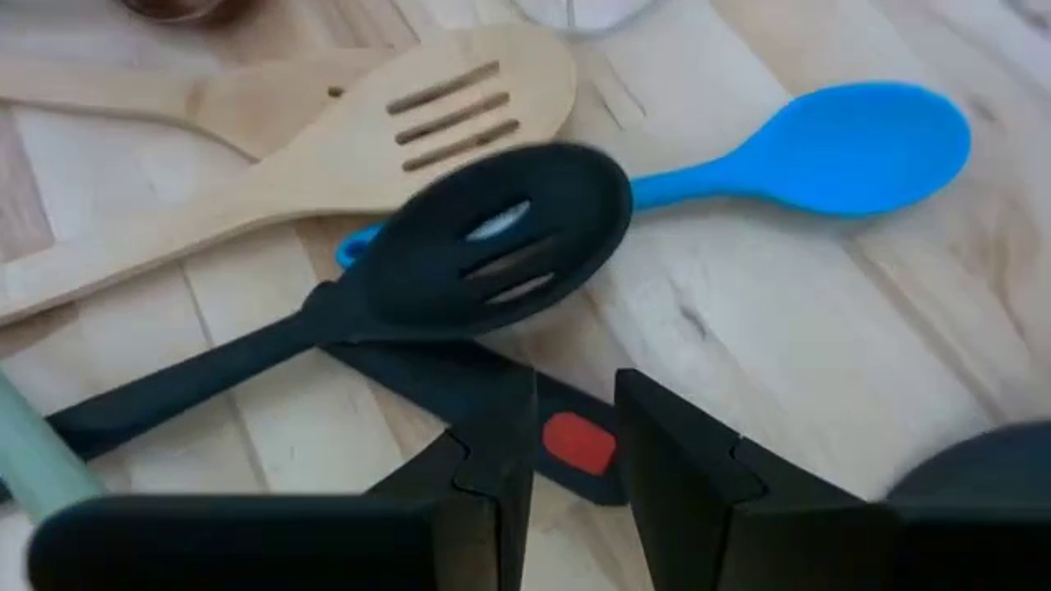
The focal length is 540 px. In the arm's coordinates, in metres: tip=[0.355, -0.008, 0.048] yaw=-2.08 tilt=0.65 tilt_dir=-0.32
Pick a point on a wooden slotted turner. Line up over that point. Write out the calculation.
Wooden slotted turner: at (472, 96)
Where the gripper would land: (586, 405)
Error right in the picture ≈ -0.036 m
Error up in the picture ≈ 0.106 m
Picture right, in the arm's axes = (cos(yaw), sin(yaw)) = (cos(-2.08), sin(-2.08)) = (-0.487, -0.873)
Picture up, in the arm's axes = (-sin(yaw), cos(yaw)) = (0.873, -0.487)
Move = error right × picture right + error up × picture up = -0.036 × (-0.487, -0.873) + 0.106 × (0.873, -0.487) = (0.110, -0.020) m
Goal = tip + move = (0.355, -0.008) + (0.110, -0.020) = (0.465, -0.028) m
Distance to move = √(0.110² + (-0.020)²) = 0.112 m
Lined up already (within 0.02 m)? 0.112 ≥ 0.02, so no
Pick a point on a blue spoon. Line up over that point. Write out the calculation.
Blue spoon: at (862, 146)
Where the gripper would land: (586, 405)
Error right in the picture ≈ 0.087 m
Error up in the picture ≈ 0.078 m
Picture right, in the arm's axes = (cos(yaw), sin(yaw)) = (cos(-2.08), sin(-2.08)) = (-0.487, -0.873)
Picture up, in the arm's axes = (-sin(yaw), cos(yaw)) = (0.873, -0.487)
Move = error right × picture right + error up × picture up = 0.087 × (-0.487, -0.873) + 0.078 × (0.873, -0.487) = (0.026, -0.114) m
Goal = tip + move = (0.355, -0.008) + (0.026, -0.114) = (0.381, -0.122) m
Distance to move = √(0.026² + (-0.114)²) = 0.117 m
Lined up already (within 0.02 m)? 0.117 ≥ 0.02, so no
